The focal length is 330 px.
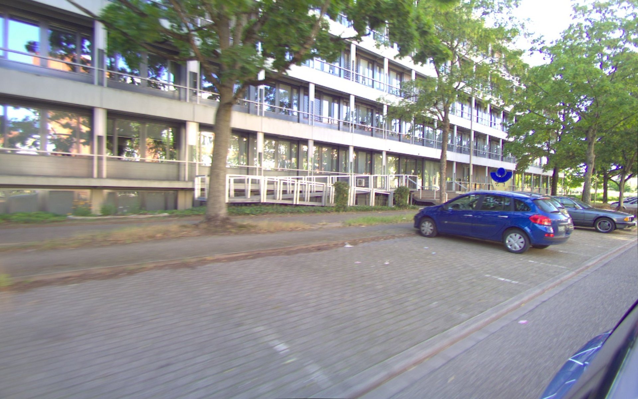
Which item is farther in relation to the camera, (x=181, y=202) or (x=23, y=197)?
(x=181, y=202)

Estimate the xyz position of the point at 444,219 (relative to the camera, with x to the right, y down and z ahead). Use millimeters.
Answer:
(3881, 679, 9882)

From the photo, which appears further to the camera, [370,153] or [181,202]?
[370,153]

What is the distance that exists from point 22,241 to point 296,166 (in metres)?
16.3

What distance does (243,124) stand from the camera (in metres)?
18.2

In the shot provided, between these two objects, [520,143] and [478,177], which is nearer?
[520,143]

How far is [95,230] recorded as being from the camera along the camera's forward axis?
7977 mm

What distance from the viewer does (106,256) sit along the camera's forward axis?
584 cm

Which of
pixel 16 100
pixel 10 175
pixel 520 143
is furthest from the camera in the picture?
pixel 520 143

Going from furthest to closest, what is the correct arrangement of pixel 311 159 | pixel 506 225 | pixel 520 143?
pixel 520 143 → pixel 311 159 → pixel 506 225

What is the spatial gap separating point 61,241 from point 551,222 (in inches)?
428

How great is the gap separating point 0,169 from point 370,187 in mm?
18459

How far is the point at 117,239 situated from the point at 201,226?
1.92 m

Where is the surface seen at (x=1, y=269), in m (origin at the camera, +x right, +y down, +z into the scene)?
(-4.64, 1.06, 4.89)

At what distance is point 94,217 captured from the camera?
10.6m

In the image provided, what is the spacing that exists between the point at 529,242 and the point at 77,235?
34.6 feet

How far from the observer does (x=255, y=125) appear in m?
18.7

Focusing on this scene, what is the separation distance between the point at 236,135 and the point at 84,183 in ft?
26.5

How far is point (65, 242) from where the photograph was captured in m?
6.81

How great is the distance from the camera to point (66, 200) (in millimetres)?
14335

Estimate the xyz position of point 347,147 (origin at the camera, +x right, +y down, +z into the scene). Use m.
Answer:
(2.45, -3.55, 25.01)

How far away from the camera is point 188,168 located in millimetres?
17546

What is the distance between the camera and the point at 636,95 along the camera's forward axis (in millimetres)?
12916
